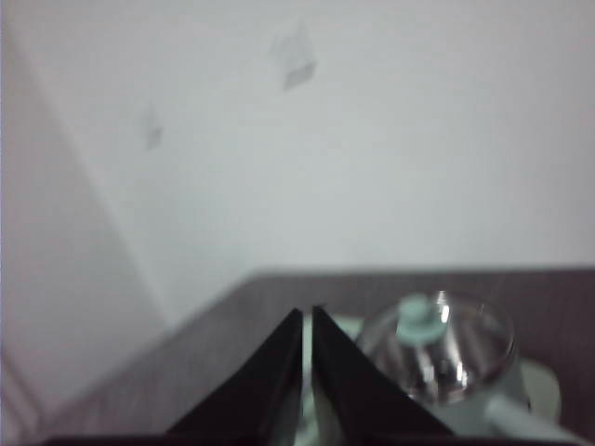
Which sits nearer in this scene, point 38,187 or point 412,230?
point 412,230

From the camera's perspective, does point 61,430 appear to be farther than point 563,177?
Yes

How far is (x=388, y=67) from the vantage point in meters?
0.741

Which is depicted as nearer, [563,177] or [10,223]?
[563,177]

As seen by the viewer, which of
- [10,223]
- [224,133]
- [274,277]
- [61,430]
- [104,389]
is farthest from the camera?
[10,223]

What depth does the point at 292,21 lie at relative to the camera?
798 mm

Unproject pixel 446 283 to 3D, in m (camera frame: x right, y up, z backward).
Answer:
(0.268, -0.118, -0.793)

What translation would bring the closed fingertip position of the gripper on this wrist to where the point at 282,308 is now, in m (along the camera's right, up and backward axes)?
(-0.052, -0.166, -0.813)

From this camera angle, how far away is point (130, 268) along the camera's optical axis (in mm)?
1415

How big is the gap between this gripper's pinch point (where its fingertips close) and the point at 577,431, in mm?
453

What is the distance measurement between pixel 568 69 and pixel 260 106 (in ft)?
1.875

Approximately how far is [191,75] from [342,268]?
22.62 inches

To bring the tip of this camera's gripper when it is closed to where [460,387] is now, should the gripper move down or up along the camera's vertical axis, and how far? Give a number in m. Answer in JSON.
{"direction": "down", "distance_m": 0.107}

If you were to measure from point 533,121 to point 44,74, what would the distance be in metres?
1.362

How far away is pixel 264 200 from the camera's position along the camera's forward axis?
3.397 ft

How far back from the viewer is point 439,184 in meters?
0.785

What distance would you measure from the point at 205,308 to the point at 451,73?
79.0 centimetres

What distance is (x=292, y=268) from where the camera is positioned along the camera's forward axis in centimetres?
108.8

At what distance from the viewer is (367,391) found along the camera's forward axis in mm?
77

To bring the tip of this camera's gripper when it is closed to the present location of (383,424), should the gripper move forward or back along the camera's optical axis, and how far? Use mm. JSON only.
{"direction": "back", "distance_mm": 55}

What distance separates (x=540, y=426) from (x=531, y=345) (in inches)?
11.38

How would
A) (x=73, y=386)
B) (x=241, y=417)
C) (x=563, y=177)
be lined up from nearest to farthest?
(x=241, y=417) → (x=563, y=177) → (x=73, y=386)

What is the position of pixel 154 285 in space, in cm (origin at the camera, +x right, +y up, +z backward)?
(-53.3, -22.8, -149.2)

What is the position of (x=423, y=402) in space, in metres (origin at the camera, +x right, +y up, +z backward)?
(0.098, -0.151, -0.350)

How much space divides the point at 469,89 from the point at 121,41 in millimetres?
843

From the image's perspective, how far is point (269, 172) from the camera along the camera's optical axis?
38.97 inches

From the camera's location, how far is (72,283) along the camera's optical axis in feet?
4.291
